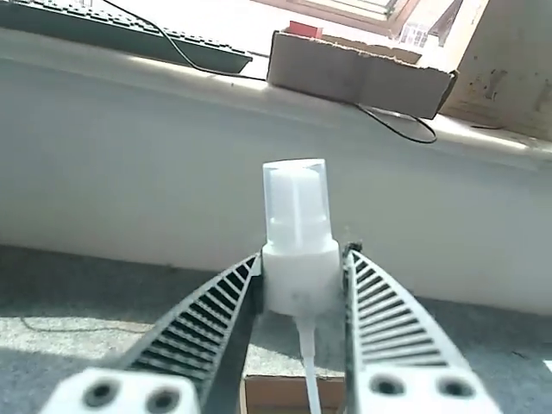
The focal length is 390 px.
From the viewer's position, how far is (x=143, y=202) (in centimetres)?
48.6

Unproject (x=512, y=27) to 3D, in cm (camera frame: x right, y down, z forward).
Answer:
(28.0, -21.3, 46.0)

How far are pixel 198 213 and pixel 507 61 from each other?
0.430m

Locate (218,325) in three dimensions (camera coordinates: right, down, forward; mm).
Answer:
(-15, 31, 103)

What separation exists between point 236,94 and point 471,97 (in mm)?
311

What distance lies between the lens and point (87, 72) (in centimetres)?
38.9

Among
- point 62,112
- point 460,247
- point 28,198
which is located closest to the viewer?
point 62,112

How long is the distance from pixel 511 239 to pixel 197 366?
1.970 ft

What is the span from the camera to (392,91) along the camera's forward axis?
39.9cm

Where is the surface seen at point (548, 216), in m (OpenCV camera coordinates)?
(0.387, 0.013, 0.554)

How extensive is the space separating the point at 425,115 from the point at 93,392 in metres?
0.408

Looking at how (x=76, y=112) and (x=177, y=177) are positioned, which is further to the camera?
(x=177, y=177)

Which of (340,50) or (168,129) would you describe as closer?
(340,50)

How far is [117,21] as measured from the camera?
1.225ft

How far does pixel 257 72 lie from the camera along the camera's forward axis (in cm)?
42.6

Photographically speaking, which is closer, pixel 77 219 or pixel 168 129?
pixel 168 129

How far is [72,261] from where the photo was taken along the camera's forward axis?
49.6 cm

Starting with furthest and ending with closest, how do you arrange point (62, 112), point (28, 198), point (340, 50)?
1. point (28, 198)
2. point (62, 112)
3. point (340, 50)

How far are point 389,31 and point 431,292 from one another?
620mm

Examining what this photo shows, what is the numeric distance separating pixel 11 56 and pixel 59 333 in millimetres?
279

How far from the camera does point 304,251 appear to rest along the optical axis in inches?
4.77

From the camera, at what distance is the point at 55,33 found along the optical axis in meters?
0.370

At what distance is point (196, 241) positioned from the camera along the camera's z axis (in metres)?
0.520
